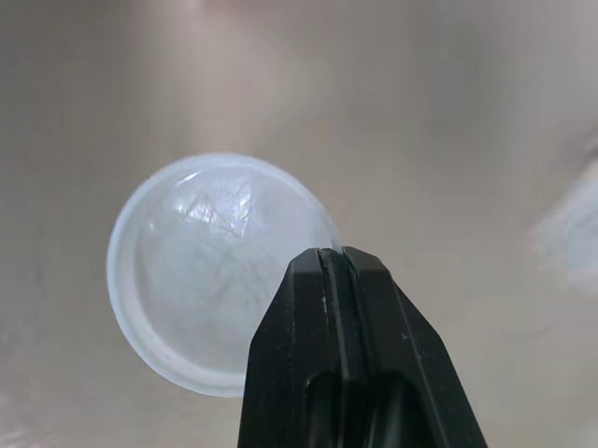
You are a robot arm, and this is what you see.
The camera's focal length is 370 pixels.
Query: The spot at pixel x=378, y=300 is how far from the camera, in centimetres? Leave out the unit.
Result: 6.6
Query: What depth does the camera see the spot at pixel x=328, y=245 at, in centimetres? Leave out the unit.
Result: 12.7
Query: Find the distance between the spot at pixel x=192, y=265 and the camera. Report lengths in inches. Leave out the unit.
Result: 4.2
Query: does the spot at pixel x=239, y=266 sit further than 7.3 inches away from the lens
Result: No
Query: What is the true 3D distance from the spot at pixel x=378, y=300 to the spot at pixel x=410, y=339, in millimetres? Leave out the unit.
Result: 9
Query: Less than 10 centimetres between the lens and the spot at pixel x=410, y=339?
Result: Yes
